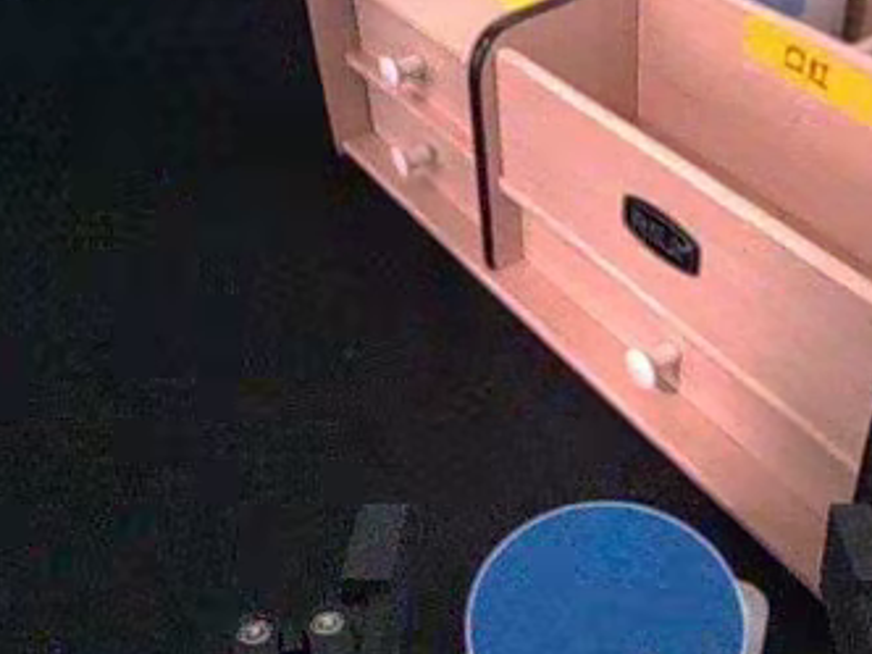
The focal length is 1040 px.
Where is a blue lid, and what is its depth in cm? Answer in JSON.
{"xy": [608, 610], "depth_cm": 19.6}
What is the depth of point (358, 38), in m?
0.402
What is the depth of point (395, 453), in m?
0.299
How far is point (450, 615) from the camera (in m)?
0.257
